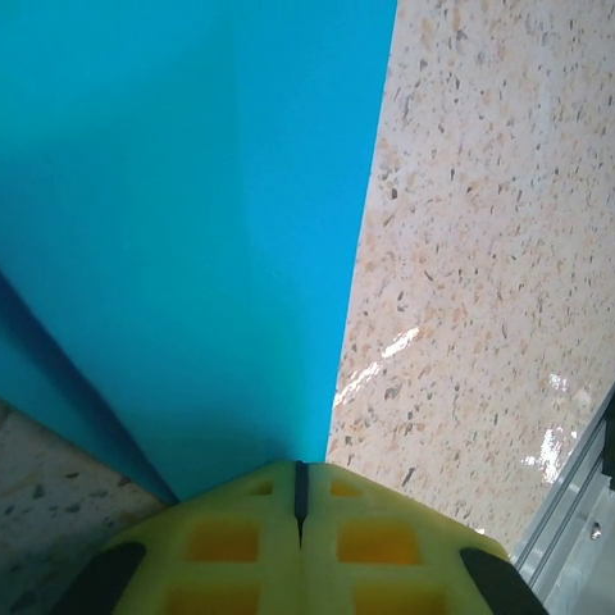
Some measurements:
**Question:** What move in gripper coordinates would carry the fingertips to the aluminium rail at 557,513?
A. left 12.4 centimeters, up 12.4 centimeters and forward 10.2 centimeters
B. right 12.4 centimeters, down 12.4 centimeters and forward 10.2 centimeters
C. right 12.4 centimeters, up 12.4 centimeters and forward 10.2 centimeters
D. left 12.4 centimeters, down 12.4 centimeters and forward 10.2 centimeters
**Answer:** B.

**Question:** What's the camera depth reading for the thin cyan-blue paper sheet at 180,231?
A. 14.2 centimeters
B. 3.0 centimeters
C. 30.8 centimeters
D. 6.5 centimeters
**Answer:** D.

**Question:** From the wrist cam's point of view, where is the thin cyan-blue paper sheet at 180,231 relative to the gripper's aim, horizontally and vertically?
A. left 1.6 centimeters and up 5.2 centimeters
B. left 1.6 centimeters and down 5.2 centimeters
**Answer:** A.

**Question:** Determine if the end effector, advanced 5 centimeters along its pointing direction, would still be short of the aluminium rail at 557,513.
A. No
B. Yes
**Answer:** B.

